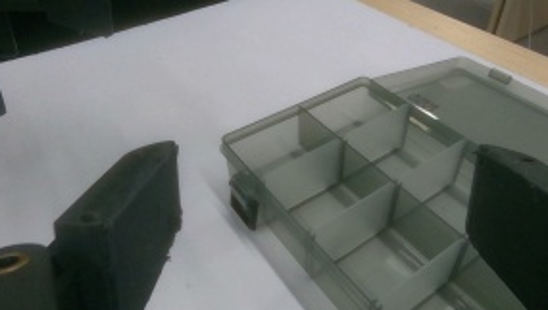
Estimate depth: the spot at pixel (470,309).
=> About 8.9 in from the camera.
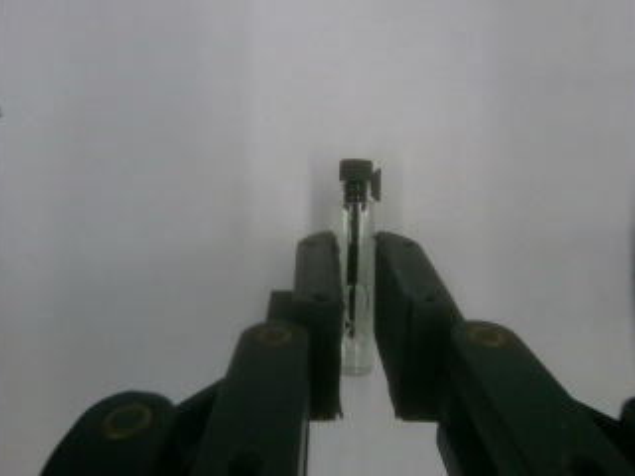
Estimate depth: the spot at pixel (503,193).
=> About 5.0 in from the camera.
